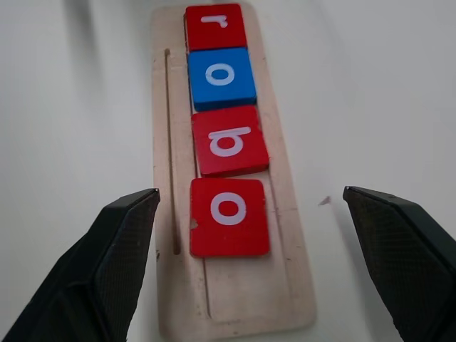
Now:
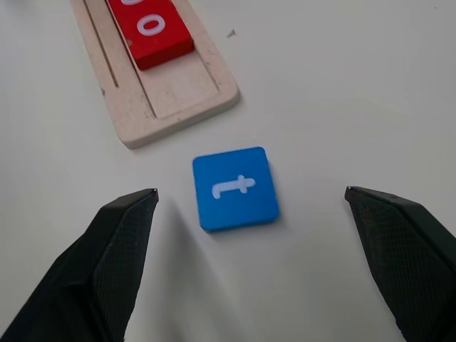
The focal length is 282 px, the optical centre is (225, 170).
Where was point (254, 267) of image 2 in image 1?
out of view
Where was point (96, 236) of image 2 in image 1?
on the gripper
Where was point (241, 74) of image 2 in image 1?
[321, 260]
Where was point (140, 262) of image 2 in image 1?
on the gripper
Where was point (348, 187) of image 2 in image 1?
on the gripper
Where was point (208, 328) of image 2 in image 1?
out of view
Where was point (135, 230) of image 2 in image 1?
on the gripper
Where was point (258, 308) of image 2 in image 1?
out of view
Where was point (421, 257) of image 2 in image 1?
on the gripper
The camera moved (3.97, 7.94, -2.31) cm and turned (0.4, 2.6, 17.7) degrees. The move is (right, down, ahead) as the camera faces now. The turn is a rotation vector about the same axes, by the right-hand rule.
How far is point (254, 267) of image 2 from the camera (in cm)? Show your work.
Match in image 1: out of view, so can't triangulate
Depth by eye ≈ 11.5 cm
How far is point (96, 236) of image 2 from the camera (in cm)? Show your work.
Match in image 1: it moves with the camera, so can't triangulate
Depth by eye ≈ 6.5 cm
